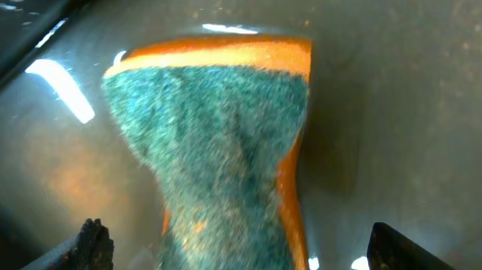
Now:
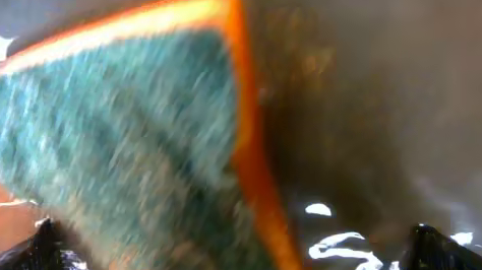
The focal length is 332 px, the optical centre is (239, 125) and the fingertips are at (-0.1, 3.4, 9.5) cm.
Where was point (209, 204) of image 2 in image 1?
[257, 186]
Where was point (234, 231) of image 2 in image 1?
[266, 209]
